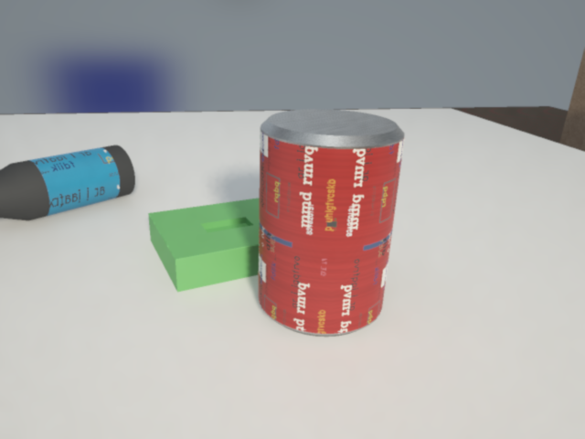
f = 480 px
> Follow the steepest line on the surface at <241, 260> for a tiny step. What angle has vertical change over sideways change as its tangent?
90 degrees.
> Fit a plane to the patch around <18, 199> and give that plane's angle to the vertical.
4 degrees.
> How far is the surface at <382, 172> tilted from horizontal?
90 degrees.
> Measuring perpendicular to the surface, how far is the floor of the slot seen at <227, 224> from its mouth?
0.2 inches.
